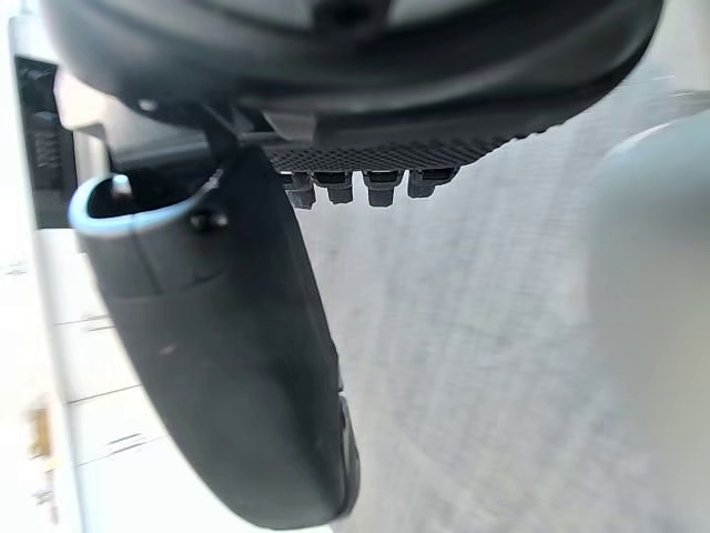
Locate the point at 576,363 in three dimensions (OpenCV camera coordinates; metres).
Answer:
(0.383, 0.163, 0.597)

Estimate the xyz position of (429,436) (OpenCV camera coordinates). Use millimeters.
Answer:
(176, 426, 866)

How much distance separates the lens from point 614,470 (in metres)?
0.565

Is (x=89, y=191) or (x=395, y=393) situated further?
(x=395, y=393)

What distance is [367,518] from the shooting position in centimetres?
108.9

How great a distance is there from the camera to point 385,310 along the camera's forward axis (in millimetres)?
945

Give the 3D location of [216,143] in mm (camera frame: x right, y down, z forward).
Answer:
(-22, -19, 50)

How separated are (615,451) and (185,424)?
0.737m

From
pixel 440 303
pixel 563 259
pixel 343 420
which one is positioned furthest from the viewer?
pixel 440 303

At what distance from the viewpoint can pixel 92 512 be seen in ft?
3.725

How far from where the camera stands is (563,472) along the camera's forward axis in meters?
0.628

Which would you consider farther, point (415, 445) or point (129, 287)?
point (415, 445)

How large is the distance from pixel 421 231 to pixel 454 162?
2.474ft

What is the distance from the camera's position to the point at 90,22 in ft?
0.132

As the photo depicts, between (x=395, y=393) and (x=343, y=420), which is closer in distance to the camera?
(x=343, y=420)

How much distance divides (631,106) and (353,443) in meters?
0.660

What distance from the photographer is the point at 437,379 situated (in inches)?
32.71

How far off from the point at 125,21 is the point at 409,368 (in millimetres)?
918

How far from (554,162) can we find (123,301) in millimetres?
694

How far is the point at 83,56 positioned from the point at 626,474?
2.586 feet

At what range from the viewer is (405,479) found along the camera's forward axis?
943 mm

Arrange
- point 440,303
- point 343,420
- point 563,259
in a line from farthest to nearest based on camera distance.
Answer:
point 440,303 > point 563,259 > point 343,420

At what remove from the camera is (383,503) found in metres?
1.024
